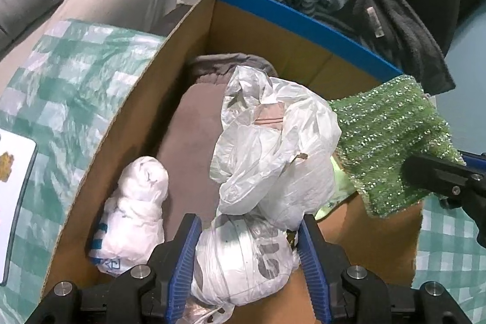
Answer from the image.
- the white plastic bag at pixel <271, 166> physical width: 51 mm
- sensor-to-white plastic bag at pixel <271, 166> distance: 104 mm
